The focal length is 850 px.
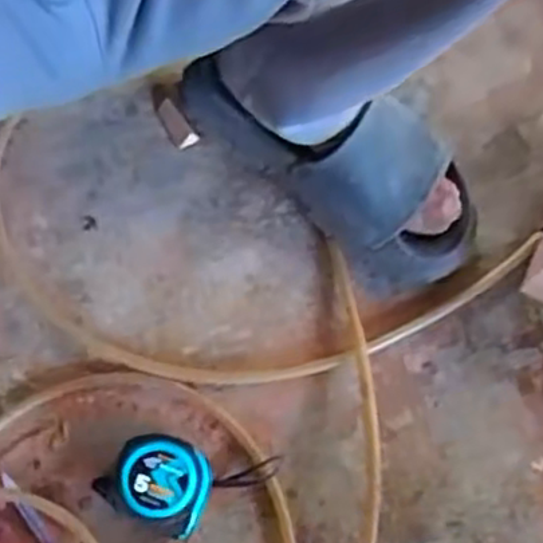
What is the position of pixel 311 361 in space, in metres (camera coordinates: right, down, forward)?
(0.029, 0.066, 0.610)

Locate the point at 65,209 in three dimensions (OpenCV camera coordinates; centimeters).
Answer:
(-16.0, -4.6, 66.5)

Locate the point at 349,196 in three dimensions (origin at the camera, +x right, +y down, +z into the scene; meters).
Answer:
(0.054, -0.050, 0.613)

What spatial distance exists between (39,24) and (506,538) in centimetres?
43.1

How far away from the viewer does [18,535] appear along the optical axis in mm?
557

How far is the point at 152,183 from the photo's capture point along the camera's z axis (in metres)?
0.675

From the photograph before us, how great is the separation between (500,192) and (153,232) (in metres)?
0.270

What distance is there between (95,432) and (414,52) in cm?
32.5

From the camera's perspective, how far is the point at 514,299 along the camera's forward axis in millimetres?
635

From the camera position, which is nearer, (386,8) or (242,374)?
(386,8)

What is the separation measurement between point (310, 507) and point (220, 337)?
0.141 meters

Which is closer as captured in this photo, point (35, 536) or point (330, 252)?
point (35, 536)

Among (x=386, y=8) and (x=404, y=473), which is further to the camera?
(x=404, y=473)

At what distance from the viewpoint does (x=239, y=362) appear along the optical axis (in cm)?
61.3

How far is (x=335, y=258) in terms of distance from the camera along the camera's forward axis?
64.3cm

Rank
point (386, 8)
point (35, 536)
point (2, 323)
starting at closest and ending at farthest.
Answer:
1. point (386, 8)
2. point (35, 536)
3. point (2, 323)

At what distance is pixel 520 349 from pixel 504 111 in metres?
0.203

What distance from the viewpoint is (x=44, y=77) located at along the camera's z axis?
0.515 m

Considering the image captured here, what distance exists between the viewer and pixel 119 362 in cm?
60.7

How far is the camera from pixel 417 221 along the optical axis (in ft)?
2.056

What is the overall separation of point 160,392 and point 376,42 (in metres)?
0.277

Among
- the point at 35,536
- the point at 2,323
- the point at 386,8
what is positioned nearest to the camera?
the point at 386,8

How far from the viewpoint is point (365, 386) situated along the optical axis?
58.4cm
